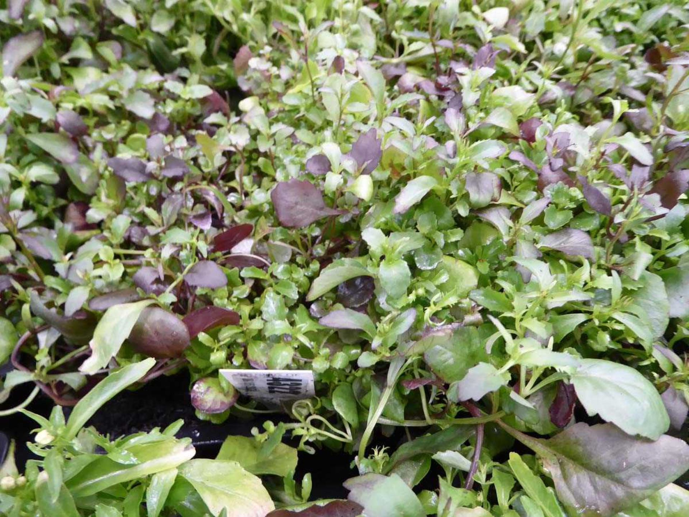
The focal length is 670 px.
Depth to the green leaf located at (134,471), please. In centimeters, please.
Around 17.4 cm
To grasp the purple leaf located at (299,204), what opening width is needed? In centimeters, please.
Around 1.6 cm
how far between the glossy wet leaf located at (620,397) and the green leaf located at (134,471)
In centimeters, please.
Around 12.8 cm
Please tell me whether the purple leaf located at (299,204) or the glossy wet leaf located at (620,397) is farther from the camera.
The purple leaf
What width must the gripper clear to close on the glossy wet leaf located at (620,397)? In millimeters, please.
Around 15 mm
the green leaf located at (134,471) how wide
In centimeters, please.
Around 0.9 cm
